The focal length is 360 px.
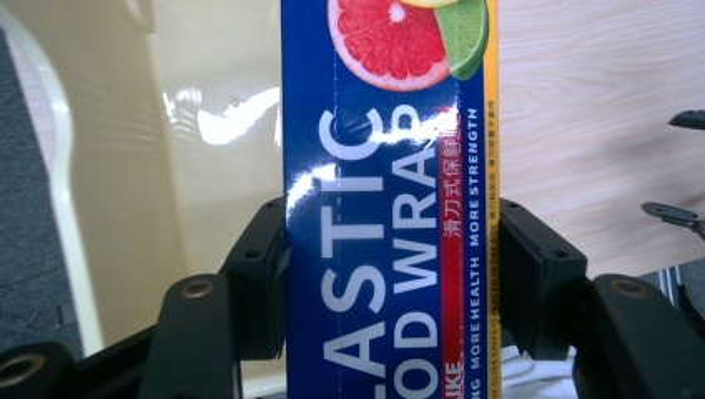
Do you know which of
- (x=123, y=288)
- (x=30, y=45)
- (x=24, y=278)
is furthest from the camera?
(x=24, y=278)

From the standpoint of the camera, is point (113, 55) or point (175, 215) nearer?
point (113, 55)

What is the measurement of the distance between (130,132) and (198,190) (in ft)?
0.288

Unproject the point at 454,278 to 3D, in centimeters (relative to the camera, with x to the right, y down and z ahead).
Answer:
(2.4, 1.8, 8.5)

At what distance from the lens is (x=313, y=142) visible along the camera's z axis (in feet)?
0.275

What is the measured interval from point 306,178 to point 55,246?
1155mm

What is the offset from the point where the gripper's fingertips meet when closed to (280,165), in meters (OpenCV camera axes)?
(-0.081, -0.041, 0.243)

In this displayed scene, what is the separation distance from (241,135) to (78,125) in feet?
0.495

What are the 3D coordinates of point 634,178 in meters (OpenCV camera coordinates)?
(0.347, -0.026, 0.441)

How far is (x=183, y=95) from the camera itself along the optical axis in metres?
0.335

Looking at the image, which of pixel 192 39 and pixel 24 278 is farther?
pixel 24 278

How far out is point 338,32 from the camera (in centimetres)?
8.4

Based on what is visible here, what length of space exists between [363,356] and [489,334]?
0.030 meters

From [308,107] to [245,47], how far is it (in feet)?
0.982

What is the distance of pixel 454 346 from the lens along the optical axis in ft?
0.277

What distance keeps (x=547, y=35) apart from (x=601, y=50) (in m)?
0.072

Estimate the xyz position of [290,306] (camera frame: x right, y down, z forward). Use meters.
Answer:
(-0.015, 0.025, 0.083)

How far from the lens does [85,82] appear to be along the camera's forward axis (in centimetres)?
22.1

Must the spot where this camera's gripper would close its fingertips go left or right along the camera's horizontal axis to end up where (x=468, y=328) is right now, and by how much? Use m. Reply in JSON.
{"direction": "right", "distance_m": 0.018}

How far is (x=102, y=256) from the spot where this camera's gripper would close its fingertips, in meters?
0.188

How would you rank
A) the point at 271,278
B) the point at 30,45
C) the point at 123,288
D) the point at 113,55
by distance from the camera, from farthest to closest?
the point at 113,55 > the point at 123,288 > the point at 30,45 > the point at 271,278

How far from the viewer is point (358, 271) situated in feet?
0.275

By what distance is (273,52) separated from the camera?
34.6cm

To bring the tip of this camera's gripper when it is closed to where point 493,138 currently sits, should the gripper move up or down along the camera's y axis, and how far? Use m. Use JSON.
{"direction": "up", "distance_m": 0.022}

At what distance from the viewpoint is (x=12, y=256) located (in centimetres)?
92.3

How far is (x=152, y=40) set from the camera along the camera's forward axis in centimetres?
32.5
